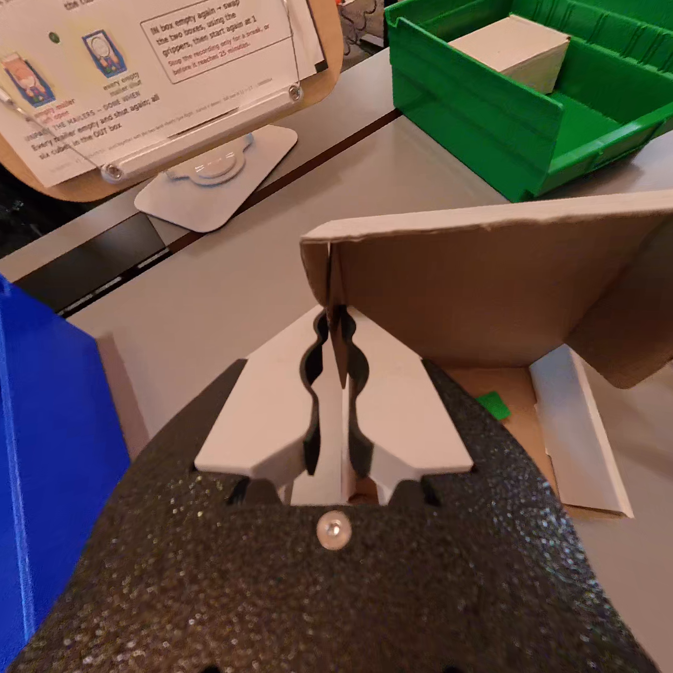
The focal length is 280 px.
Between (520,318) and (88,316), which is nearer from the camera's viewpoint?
(520,318)

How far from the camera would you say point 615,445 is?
8.16 inches

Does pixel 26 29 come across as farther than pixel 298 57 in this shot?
No

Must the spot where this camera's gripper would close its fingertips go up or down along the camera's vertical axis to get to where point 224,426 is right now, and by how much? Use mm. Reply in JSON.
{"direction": "down", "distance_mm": 38}

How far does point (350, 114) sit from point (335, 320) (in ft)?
1.49

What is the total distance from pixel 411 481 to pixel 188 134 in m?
0.34

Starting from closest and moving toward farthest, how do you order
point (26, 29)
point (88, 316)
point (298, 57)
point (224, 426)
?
point (224, 426), point (26, 29), point (298, 57), point (88, 316)

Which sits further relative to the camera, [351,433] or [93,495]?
[93,495]

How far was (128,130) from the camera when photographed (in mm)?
261

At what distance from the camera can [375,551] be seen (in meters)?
0.05

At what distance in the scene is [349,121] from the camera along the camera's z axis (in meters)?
0.43

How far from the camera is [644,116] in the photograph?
27.7 centimetres

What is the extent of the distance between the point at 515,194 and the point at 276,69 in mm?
279

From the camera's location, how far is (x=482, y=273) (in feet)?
0.44

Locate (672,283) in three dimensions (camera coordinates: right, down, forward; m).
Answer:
(0.138, -0.022, 0.116)

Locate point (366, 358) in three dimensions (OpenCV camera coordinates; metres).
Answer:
(0.010, 0.008, 0.098)

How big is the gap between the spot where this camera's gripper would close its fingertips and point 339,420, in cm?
12.4

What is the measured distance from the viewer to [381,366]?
0.09 metres

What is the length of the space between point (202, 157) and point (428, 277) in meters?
0.45

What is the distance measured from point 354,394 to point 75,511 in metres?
0.18

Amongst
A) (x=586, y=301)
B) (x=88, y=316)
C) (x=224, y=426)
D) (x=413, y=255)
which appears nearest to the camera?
(x=224, y=426)

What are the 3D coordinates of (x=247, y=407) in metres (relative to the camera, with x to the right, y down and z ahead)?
(-0.025, 0.020, 0.079)

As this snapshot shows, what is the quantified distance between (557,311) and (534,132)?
201 millimetres

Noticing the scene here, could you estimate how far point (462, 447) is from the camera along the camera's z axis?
6.9 cm

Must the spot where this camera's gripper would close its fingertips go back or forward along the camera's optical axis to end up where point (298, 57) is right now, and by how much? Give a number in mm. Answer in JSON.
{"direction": "forward", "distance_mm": 129}

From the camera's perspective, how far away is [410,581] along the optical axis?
0.145 feet

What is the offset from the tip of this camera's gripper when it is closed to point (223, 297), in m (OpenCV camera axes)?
(-0.127, -0.030, 0.164)
